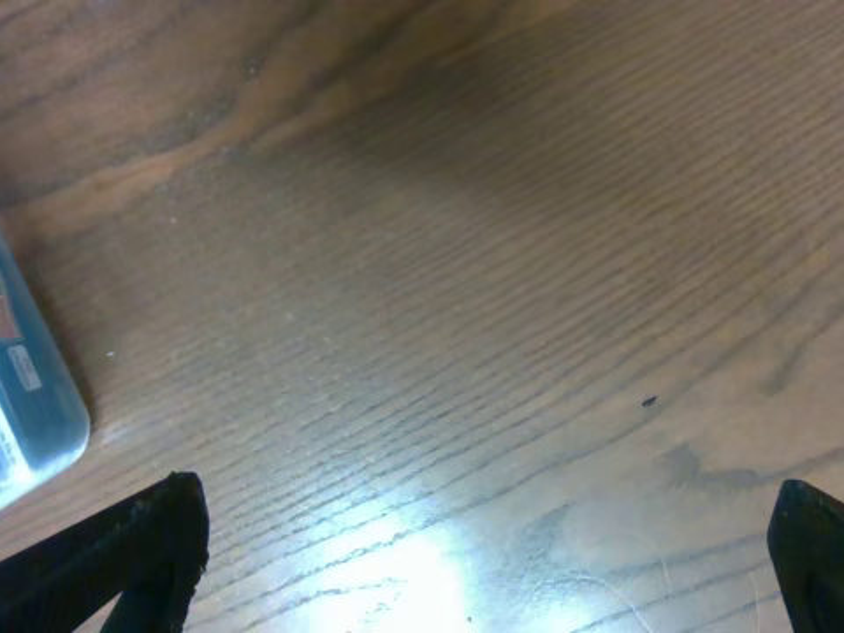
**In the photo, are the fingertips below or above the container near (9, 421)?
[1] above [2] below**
[2]

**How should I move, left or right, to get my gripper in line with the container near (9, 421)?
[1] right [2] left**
[2]

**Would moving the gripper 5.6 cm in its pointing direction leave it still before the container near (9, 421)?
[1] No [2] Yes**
[2]

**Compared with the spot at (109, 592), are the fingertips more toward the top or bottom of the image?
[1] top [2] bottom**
[1]

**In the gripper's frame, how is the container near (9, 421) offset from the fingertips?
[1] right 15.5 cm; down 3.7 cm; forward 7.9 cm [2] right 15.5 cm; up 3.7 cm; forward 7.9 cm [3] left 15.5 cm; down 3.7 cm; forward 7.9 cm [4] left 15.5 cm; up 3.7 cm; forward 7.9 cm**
[3]

